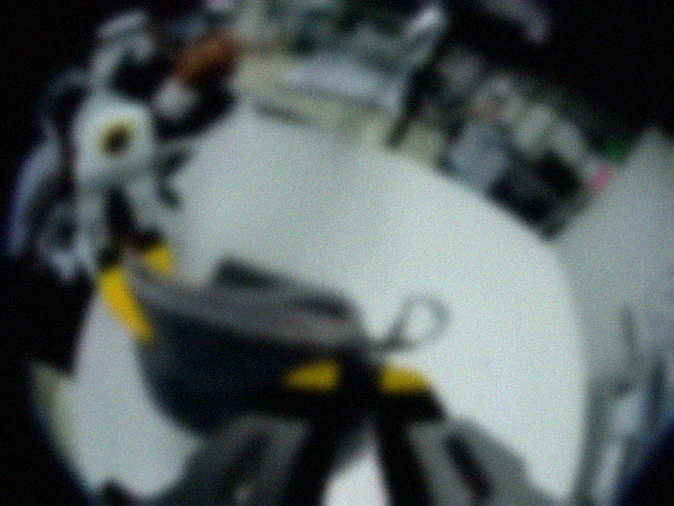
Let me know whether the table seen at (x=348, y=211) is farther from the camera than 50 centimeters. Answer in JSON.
{"result": false}
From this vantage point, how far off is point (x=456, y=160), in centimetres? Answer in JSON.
{"result_cm": 210.3}
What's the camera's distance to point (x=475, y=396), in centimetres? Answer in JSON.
{"result_cm": 24.5}
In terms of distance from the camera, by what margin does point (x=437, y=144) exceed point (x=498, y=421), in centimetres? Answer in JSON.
{"result_cm": 225.1}
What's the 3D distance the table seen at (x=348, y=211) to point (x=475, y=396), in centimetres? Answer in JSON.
{"result_cm": 35.2}
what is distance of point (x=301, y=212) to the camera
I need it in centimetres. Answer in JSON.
{"result_cm": 32.5}
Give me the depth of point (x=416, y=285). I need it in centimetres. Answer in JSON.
{"result_cm": 31.8}
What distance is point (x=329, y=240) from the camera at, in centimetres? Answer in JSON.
{"result_cm": 31.2}
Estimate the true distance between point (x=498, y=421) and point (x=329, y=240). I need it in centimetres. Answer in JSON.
{"result_cm": 39.7}
